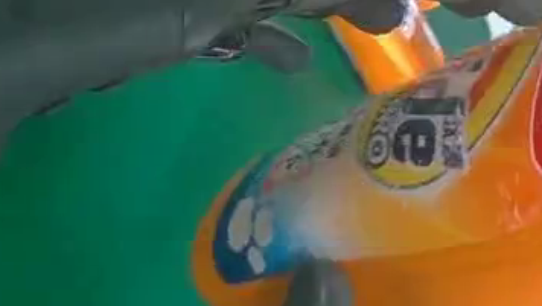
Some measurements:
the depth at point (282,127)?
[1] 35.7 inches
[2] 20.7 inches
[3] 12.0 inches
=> 2
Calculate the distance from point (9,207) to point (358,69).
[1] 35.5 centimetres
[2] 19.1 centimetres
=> 1
